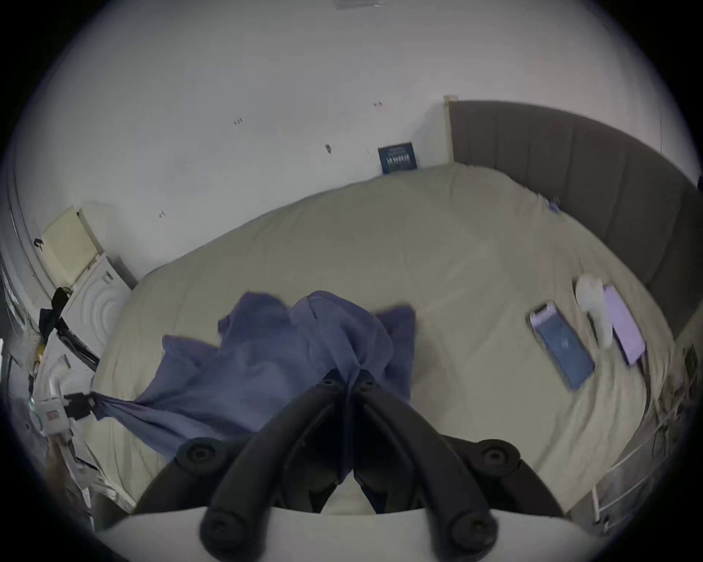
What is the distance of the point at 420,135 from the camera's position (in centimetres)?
81.8

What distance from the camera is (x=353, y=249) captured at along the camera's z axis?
47.2 cm

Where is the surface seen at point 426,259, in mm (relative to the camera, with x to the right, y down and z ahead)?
(144, -42, 383)

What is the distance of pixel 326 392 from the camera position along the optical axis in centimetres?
8.3

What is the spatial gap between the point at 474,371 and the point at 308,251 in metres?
0.444

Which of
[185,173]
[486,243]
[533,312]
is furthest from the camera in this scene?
[185,173]

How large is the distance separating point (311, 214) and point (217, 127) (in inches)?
25.38

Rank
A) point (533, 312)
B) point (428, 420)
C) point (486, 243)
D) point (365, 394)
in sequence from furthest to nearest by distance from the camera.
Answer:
1. point (486, 243)
2. point (533, 312)
3. point (428, 420)
4. point (365, 394)

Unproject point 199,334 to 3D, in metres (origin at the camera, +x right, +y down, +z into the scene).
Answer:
(-0.361, 0.125, 0.398)

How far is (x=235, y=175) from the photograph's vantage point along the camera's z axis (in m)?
0.800

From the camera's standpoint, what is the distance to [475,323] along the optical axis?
0.268 meters

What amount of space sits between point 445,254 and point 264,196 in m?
0.875

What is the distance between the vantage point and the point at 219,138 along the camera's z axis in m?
0.664

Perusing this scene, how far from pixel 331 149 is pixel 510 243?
81.9 centimetres

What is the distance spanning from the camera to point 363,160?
87.5 centimetres

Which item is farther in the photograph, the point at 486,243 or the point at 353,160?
the point at 353,160

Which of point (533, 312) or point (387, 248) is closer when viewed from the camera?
point (533, 312)

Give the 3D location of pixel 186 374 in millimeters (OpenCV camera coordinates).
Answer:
(-315, 177, 287)

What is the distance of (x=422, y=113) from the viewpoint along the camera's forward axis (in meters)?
0.741

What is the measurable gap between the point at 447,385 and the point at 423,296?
0.150 meters

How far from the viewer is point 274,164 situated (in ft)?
2.668

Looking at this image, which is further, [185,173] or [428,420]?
[185,173]

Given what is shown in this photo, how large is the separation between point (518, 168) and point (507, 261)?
41.6cm
